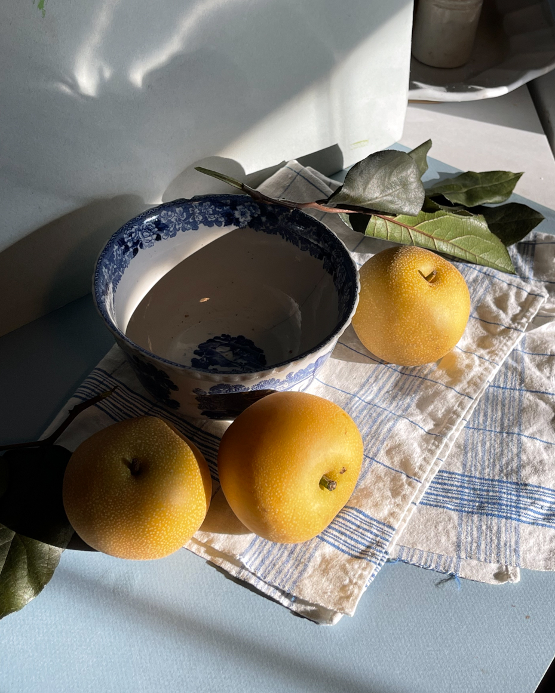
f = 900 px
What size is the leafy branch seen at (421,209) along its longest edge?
Approx. 22.6 cm.
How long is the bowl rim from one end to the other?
Approx. 14.6 cm.
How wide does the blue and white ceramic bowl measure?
Approx. 15.9 cm.
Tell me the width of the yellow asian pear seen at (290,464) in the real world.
Approx. 7.4 cm.
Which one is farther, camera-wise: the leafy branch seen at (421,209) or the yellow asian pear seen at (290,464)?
The leafy branch.
